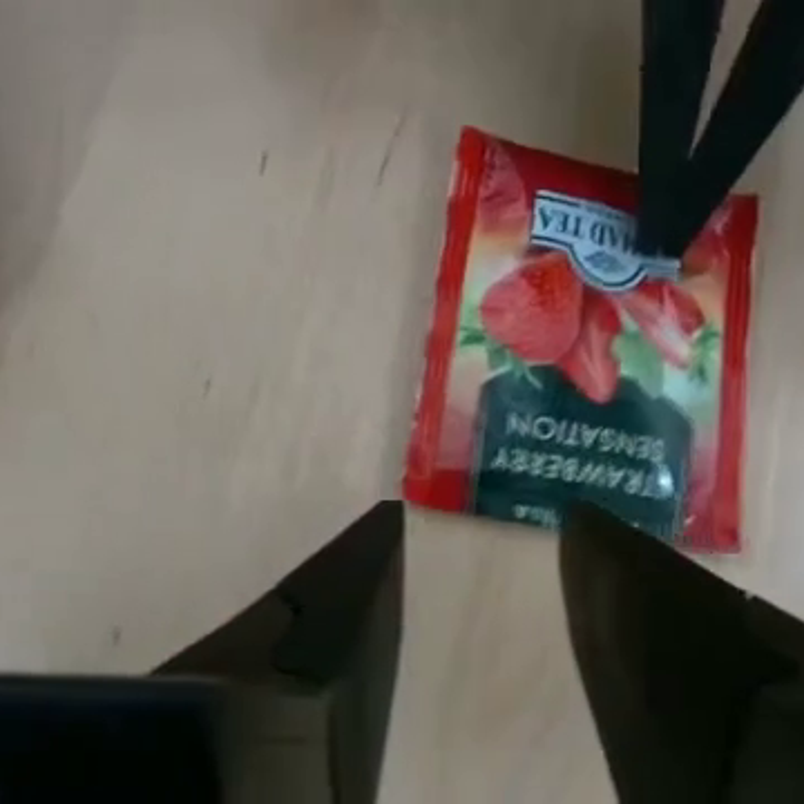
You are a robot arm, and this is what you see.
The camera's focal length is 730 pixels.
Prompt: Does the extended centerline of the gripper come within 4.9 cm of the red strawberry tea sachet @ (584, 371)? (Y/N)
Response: Y

